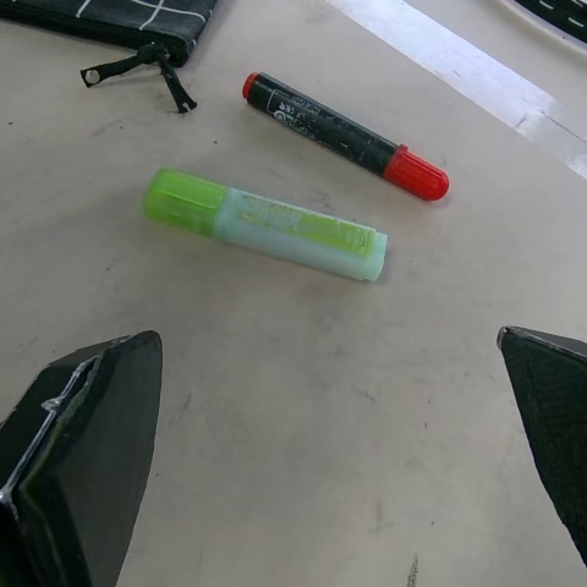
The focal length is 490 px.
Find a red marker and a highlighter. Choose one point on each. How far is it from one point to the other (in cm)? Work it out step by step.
Red marker: at (346, 133), depth ~ 23.9 cm
Highlighter: at (265, 226), depth ~ 20.6 cm
Difference across the image ~ 6.4 cm
Depth difference = 23.9 - 20.6 = 3.3 cm
Distance = sqrt(difference across the image**2 + depth difference**2) = sqrt(6.4**2 + 3.3**2) = 7.2 cm
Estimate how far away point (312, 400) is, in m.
0.17
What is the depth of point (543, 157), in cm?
25.8
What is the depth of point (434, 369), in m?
0.18
